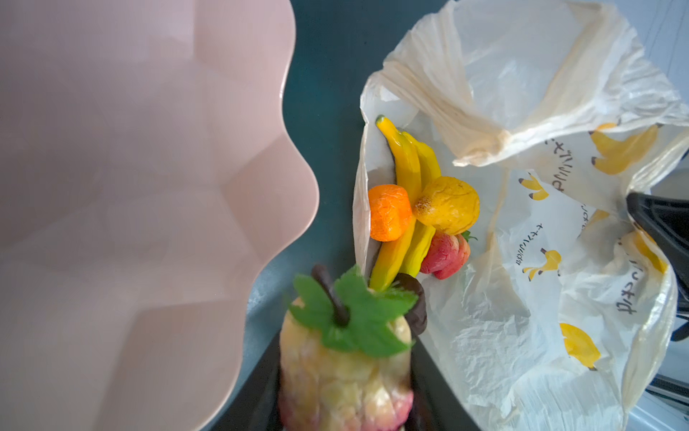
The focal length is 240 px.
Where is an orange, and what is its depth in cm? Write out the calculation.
Position in the image: (388, 198)
Opposite edges: (389, 184), (393, 240)
Apparent size = √((393 - 389)² + (240 - 184)²) = 56 px
True size ≈ 5.6 cm
Depth = focal length · true size / apparent size = 240 · 5.6 / 56 = 24.0 cm
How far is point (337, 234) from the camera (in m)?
0.243
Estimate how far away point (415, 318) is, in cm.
24.6
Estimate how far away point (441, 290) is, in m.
0.381
